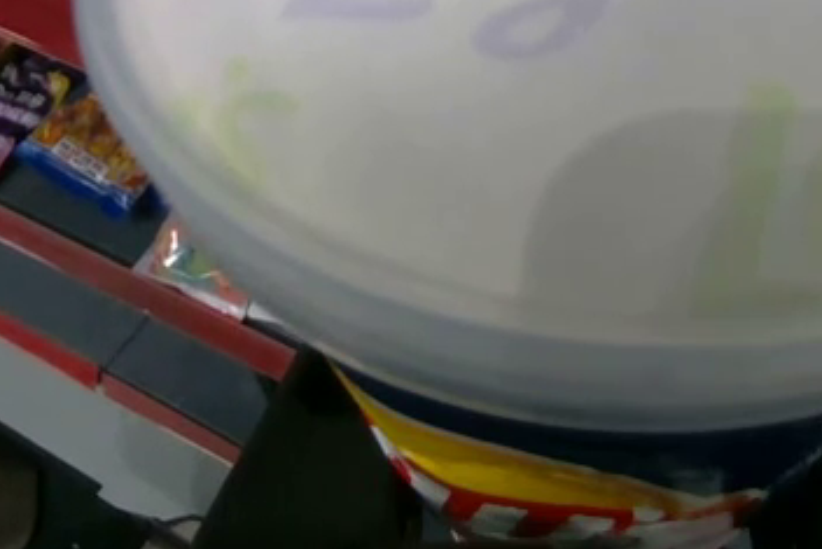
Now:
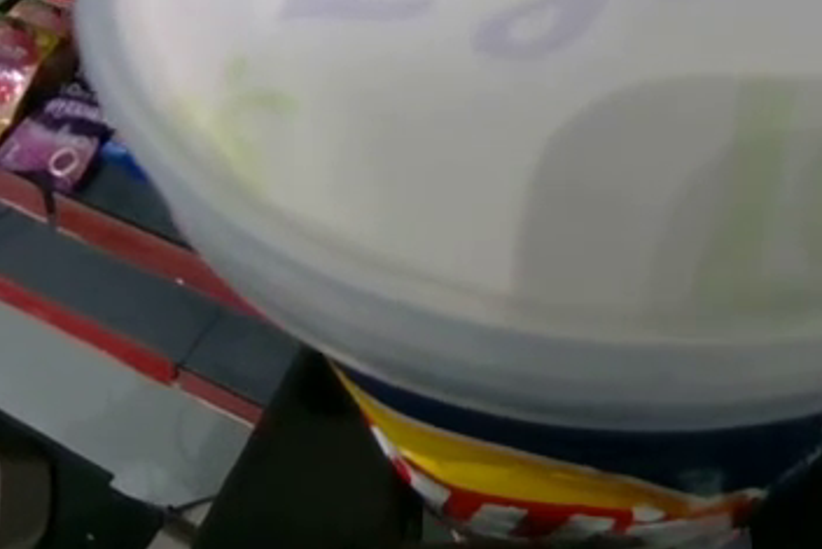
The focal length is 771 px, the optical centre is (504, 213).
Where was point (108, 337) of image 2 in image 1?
[35, 340]
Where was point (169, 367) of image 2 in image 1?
[94, 371]
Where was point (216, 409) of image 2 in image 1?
[138, 416]
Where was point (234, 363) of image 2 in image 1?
[158, 369]
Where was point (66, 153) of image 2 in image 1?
out of view
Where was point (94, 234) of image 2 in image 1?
[4, 232]
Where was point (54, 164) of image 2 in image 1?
out of view
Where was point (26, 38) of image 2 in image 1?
out of view
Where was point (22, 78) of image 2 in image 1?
out of view
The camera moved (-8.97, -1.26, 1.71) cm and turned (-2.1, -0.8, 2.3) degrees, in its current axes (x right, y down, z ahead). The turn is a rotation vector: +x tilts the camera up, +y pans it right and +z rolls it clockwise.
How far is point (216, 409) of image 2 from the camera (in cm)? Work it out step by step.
Match in image 1: (138, 416)
Lens distortion: small
With the camera's turn undone = (138, 416) rotated by (2.1, 0.8, -2.3) degrees = (162, 399)
Disparity in x = 162 − 216 = -54 px
Pixels from centre = 162 − 504 = -342 px
Depth = (focal length × move right − pixels from centre × move ahead) / disparity = (771 × (-8.97) − (-342) × 1.71) / (-54) = (-6915.87 − (-584.82)) / (-54) = -6331.05 / (-54) = 117.2 cm
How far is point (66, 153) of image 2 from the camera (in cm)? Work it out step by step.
Match in image 1: out of view, so can't triangulate
Estimated depth ≈ 81.0 cm
